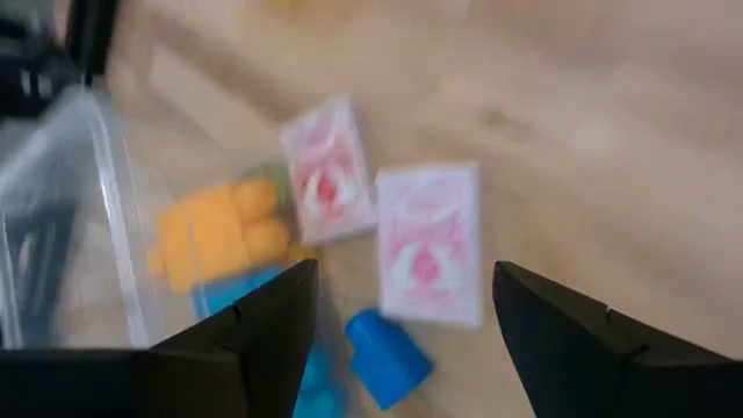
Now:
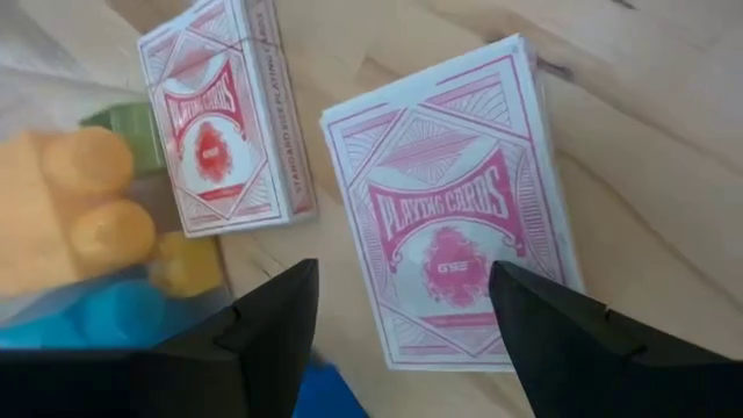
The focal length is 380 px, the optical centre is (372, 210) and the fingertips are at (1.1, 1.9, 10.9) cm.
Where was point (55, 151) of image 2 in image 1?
[240, 191]
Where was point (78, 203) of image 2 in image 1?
[251, 221]
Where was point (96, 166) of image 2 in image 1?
[262, 199]
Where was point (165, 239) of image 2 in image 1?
[291, 245]
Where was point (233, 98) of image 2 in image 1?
[342, 158]
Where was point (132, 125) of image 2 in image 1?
[275, 177]
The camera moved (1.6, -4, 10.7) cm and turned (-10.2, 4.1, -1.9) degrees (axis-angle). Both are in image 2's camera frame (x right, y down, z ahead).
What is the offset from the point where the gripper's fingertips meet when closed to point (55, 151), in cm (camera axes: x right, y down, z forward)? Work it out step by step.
Match in image 1: (240, 191)
Lens distortion: small
With the camera's turn undone = (240, 191) rotated by (10.2, -4.1, 1.9) degrees = (207, 115)
Disparity in x = 207 − 55 = 152 px
Pixels from centre = 207 − 372 = -165 px
Depth = (focal length × move right − pixels from centre × move ahead) ÷ disparity = (380 × 1.6 − (-165) × 10.7) ÷ 152 = (608 − (-1765.5)) ÷ 152 = 2373.5 ÷ 152 = 15.6 cm
Right of the camera ≈ -13.2 cm
Down from the camera ≈ -2.5 cm
From the fingertips = (right, down, depth) − fingertips = (-13.2, -2.5, 15.6) − (1.1, 1.9, 10.9) = (-14.3, -4.4, 4.7) cm
If I closed now, would that point be between the fingertips? no
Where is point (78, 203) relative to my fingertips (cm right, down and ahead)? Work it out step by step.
Match in image 1: (251, 221)
Lens distortion: small
With the camera's turn undone = (251, 221) rotated by (10.2, -4.1, 1.9) degrees = (219, 148)
Disparity in x = 219 − 78 = 141 px
Pixels from centre = 219 − 372 = -153 px
Depth = (focal length × move right − pixels from centre × move ahead) ÷ disparity = (380 × 1.6 − (-153) × 10.7) ÷ 141 = (608 − (-1637.1)) ÷ 141 = 2245.1 ÷ 141 = 15.9 cm
Right of the camera = (x − centre x) × depth ÷ focal length = (78 − 372) × 15.9 ÷ 380 = -12.3 cm
Down from the camera = (y − centre y) × depth ÷ focal length = (203 − 210) × 15.9 ÷ 380 = -0.3 cm
From the fingertips = (right, down, depth) − fingertips = (-12.3, -0.3, 15.9) − (1.1, 1.9, 10.9) = (-13.4, -2.2, 5.0) cm
If I closed now, would that point be between the fingertips? no
